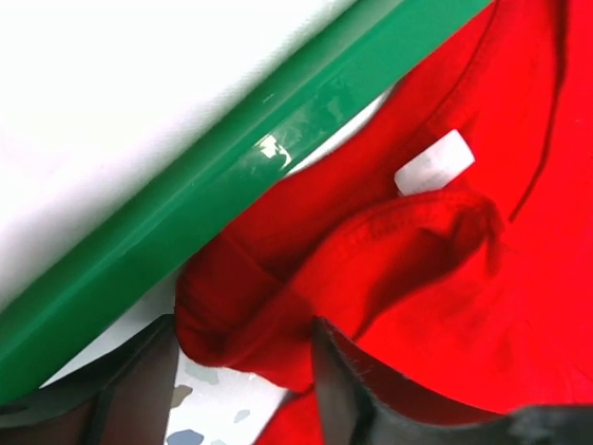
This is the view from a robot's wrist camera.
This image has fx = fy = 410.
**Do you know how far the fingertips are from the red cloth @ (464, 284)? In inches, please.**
3.1 inches

